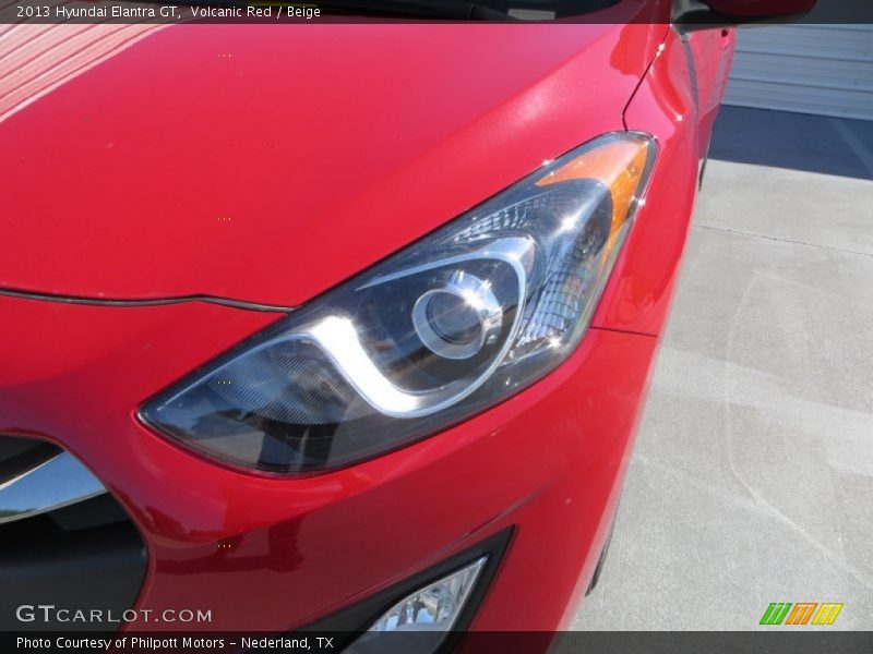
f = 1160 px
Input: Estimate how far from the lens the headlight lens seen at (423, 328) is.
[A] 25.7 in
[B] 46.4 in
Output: B
